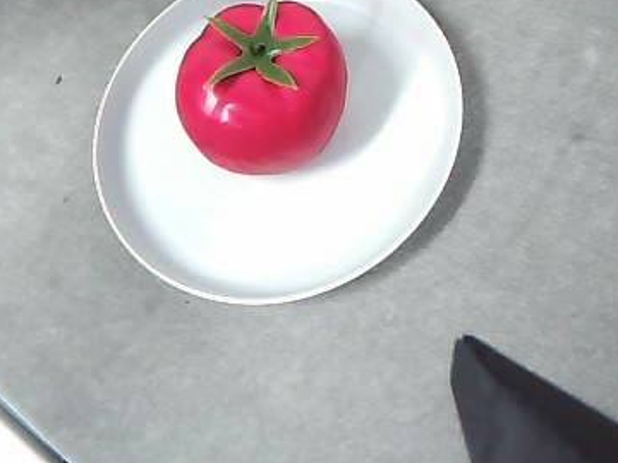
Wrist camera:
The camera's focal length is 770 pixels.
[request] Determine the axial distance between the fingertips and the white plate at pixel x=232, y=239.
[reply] ~237 mm
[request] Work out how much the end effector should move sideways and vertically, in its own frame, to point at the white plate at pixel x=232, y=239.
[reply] right 9 mm, down 93 mm
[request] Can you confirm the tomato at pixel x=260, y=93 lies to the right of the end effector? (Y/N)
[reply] Y
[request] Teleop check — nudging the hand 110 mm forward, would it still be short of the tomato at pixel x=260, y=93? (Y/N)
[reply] Y
